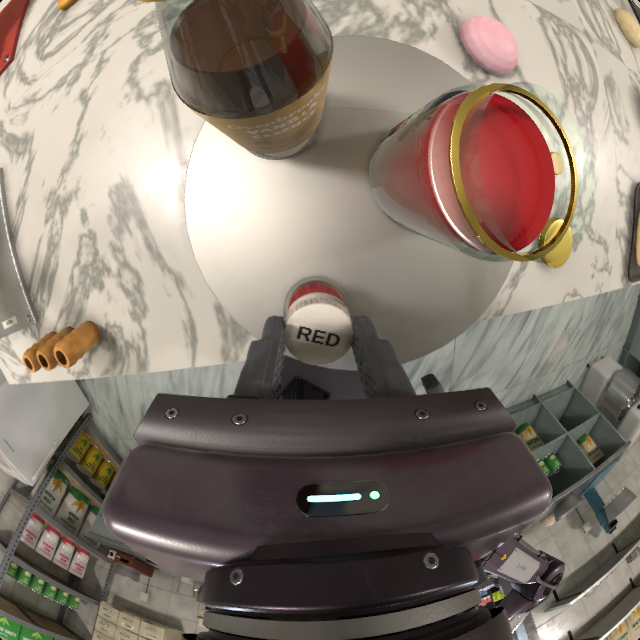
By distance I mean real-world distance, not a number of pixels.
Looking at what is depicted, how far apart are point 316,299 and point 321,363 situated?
1.57 inches

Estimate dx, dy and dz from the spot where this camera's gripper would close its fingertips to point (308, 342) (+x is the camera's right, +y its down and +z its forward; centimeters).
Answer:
(-0.6, 0.7, -0.7)

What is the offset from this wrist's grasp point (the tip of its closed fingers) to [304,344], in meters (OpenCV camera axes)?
(-0.008, 0.008, -0.006)

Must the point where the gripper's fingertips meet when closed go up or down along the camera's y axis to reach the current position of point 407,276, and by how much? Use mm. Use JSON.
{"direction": "up", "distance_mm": 39}

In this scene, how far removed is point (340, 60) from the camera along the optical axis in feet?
0.406

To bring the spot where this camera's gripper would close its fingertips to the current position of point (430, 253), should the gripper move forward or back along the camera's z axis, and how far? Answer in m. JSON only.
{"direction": "forward", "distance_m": 0.023}

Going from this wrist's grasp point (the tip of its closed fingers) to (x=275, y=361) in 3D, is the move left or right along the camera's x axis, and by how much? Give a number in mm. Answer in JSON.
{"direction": "left", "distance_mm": 18}

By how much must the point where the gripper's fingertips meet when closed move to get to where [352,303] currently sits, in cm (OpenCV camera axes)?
(2.5, -1.9, 3.8)

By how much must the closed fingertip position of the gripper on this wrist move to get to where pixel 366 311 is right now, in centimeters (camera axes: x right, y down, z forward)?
(3.6, -1.3, 4.1)

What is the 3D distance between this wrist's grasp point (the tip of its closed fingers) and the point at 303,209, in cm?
8.1

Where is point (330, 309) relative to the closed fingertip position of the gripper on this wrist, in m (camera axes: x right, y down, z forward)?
(0.007, -0.012, -0.015)

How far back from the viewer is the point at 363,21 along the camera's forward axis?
15.8cm

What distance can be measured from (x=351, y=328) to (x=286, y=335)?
0.123 feet

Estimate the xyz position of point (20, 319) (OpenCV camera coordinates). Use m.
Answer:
(-0.522, -0.001, 0.264)

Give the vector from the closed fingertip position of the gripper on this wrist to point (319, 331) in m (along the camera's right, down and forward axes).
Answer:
(0.001, 0.000, -0.010)

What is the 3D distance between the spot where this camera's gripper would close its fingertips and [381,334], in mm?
71

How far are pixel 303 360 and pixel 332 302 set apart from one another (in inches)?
1.57

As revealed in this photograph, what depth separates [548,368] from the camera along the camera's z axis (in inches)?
59.80

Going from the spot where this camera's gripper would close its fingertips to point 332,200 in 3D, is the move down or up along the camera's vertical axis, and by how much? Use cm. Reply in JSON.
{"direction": "up", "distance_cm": 8.6}

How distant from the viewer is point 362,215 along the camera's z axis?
17.4cm
